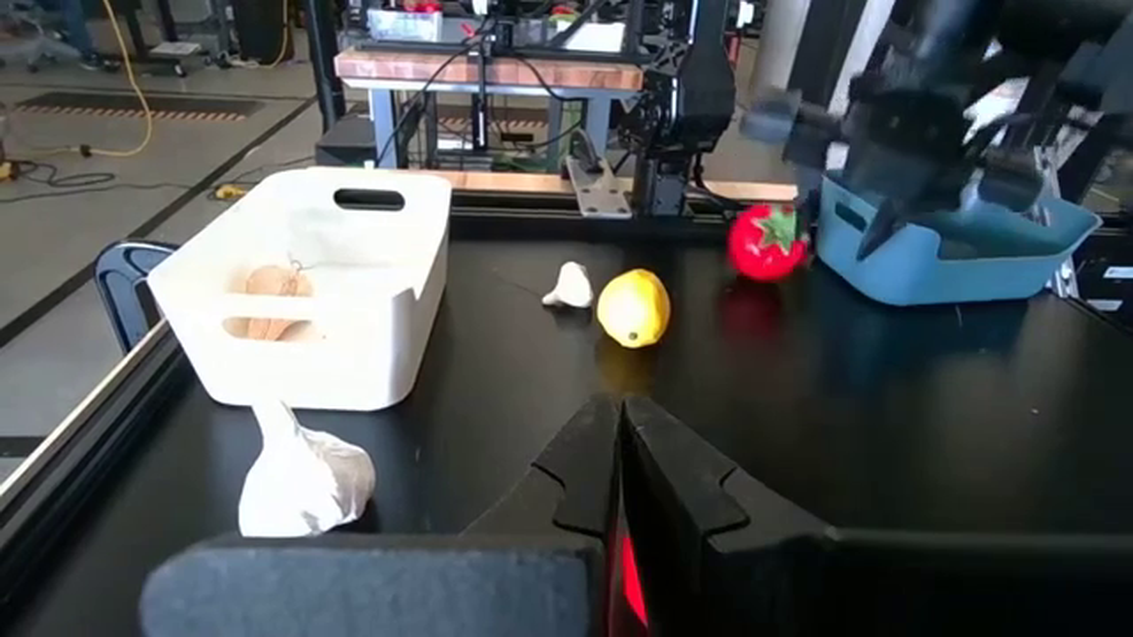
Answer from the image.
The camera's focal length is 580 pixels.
Horizontal direction for moving the red tomato seen at (765, 246) to the white basket seen at (372, 253)? (left/right)
Answer:
left
In terms of the image's left and right, which way does the lemon go to reach the white basket seen at (372, 253)?
Answer:
left
Does the lemon span more than 3.1 centimeters in width?
Answer:
yes
Looking at this image, is the red tomato seen at (765, 246) too wide for a gripper whose fingers open to 2 centimeters?
Answer:
yes
